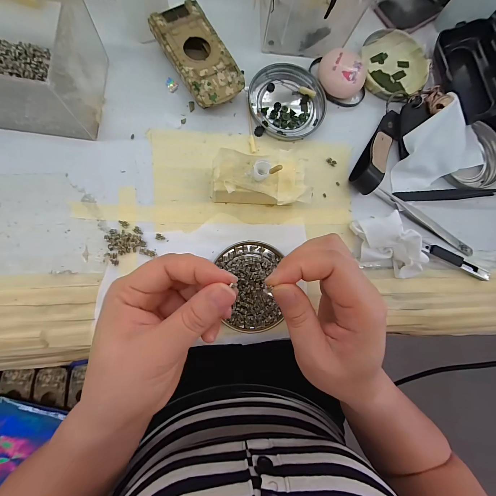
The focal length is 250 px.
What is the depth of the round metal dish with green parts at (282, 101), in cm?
25.8
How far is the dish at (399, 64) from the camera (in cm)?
28.1
